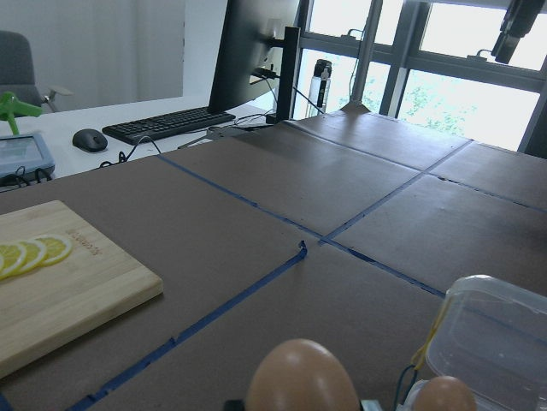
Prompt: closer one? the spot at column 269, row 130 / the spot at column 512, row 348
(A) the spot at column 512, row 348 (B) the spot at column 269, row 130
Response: A

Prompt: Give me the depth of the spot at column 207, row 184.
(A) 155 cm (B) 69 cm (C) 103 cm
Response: B

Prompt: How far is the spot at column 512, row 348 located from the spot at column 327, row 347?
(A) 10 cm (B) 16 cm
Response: B

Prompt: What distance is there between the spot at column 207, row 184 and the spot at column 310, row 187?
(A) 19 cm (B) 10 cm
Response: A

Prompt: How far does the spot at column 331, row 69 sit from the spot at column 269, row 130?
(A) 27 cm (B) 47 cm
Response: B

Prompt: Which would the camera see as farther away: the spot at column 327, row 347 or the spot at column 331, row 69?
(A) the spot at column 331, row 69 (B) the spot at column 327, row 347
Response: A

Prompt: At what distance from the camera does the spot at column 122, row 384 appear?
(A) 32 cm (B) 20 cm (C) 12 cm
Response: A

